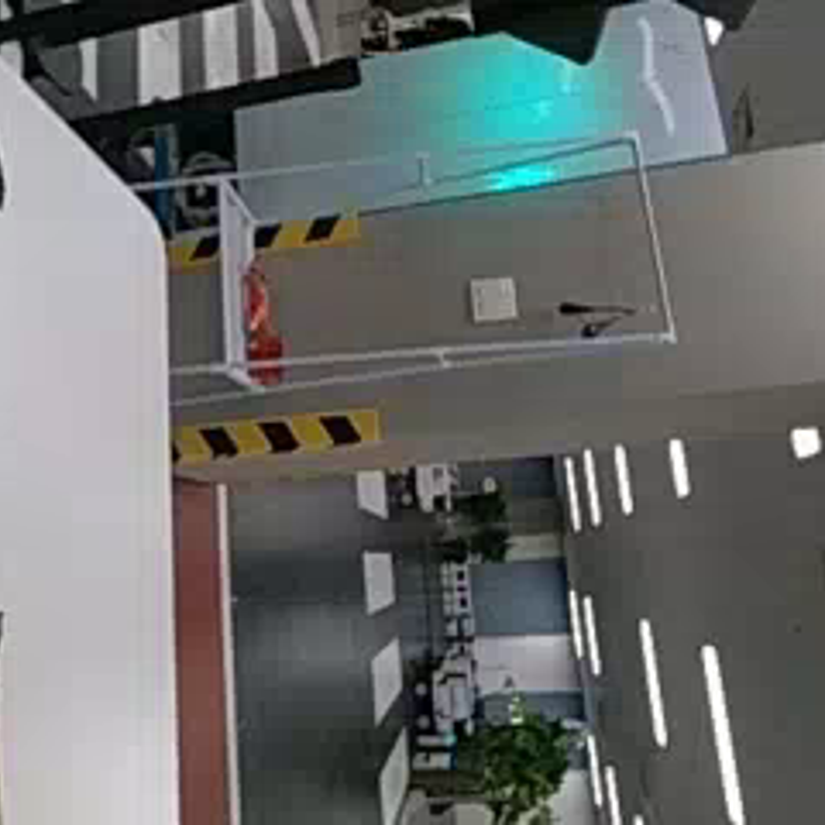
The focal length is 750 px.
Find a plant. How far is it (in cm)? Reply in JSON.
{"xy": [517, 754], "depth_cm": 862.8}
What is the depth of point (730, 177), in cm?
208.6
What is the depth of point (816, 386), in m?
1.975
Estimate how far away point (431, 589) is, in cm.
991.4
